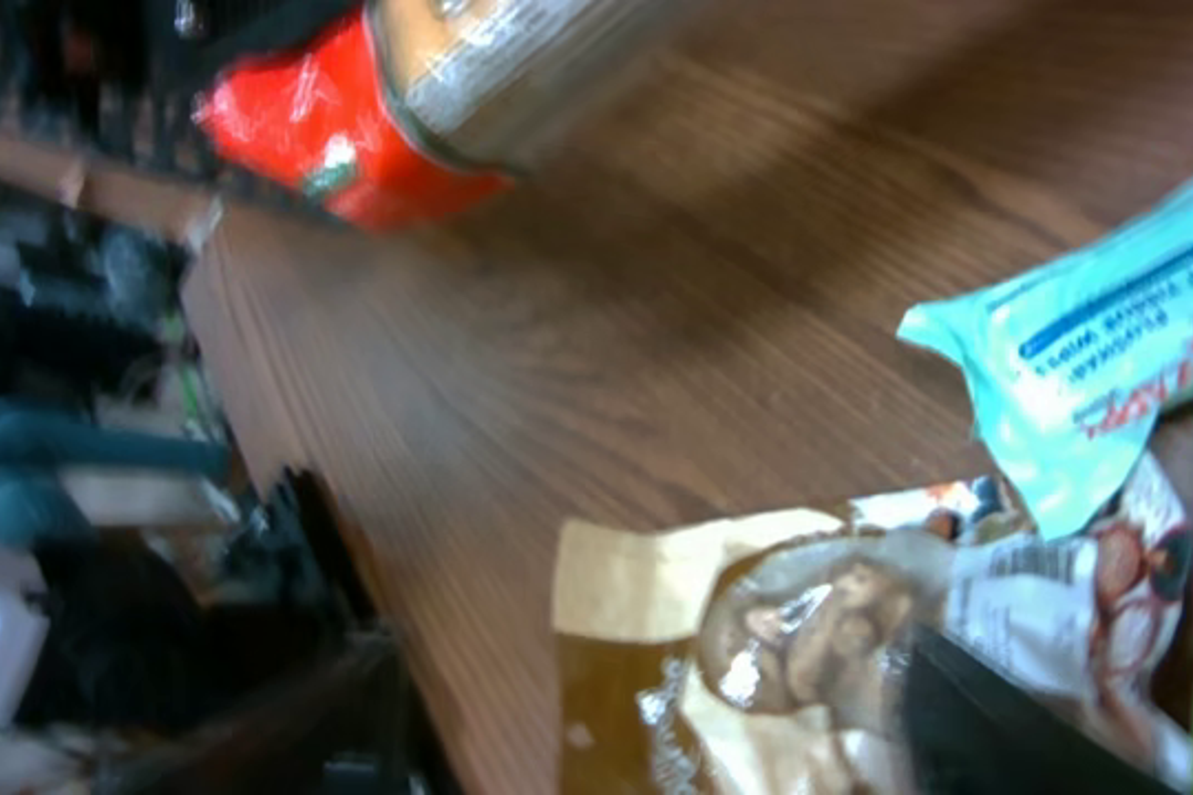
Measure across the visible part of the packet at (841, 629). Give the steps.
True span ≈ 19.2 cm
Opposite edges: (560, 636), (1176, 621)
Span in pixels = √((1176 − 560)² + (636 − 621)²) = 616 px
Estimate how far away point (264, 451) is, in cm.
58.0
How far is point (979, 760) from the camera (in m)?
0.076
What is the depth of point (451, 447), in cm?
42.9
